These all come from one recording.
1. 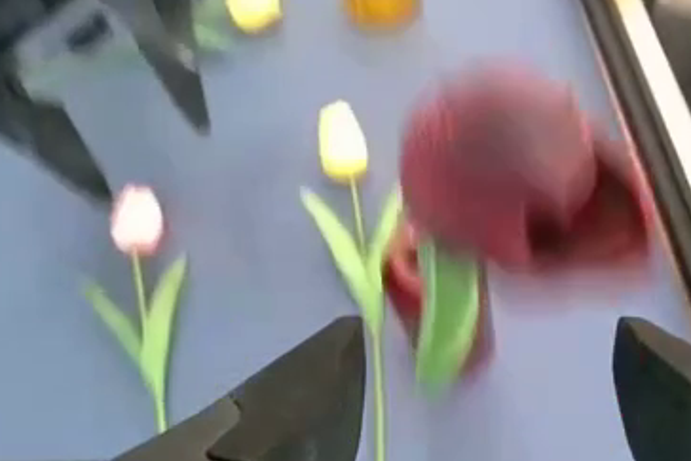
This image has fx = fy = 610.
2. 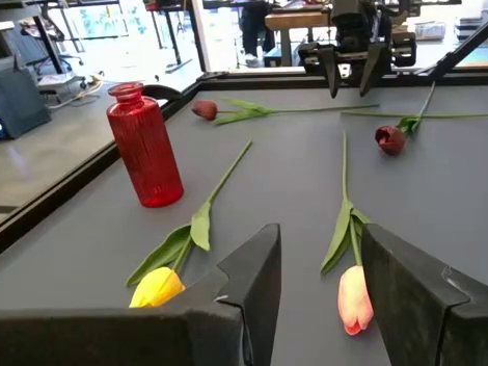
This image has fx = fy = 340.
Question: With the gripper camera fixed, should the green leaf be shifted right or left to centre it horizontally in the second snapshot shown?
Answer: right

